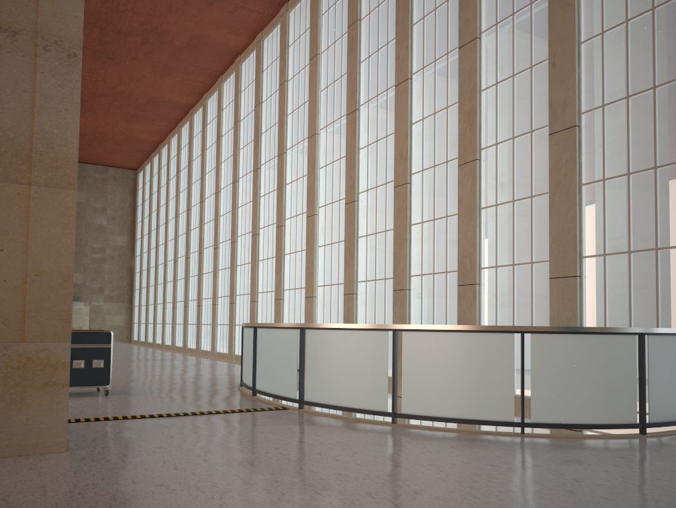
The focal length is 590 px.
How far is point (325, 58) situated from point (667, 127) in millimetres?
16577

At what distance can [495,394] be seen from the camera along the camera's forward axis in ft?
31.6

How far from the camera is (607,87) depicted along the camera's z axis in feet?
44.3

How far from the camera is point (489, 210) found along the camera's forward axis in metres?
16.5

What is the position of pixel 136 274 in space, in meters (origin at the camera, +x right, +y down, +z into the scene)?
(-20.18, 2.08, 59.58)

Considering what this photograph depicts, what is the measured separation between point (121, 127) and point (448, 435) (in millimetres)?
45383

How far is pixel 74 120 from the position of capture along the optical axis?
27.2 ft

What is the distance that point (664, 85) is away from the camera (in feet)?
40.4

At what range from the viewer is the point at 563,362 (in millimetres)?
9501

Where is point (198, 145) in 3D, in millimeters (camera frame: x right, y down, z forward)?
(-9822, -7589, 42441)

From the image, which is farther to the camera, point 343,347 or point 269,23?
point 269,23

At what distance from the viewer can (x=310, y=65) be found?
26.9 m

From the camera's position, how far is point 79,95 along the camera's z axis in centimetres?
836

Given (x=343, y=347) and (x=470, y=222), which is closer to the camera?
(x=343, y=347)

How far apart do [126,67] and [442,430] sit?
34.3m

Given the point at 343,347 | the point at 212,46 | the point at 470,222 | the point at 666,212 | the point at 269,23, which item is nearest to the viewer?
the point at 343,347

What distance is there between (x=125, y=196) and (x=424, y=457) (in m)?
58.5

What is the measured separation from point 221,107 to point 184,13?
770 cm

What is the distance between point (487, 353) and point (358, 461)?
11.0 ft

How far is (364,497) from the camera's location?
584cm

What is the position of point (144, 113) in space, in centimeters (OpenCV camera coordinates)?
(-1444, -1041, 4525)

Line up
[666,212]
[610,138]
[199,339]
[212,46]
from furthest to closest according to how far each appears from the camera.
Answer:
[199,339] > [212,46] > [610,138] > [666,212]

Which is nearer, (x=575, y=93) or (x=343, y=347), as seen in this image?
(x=343, y=347)
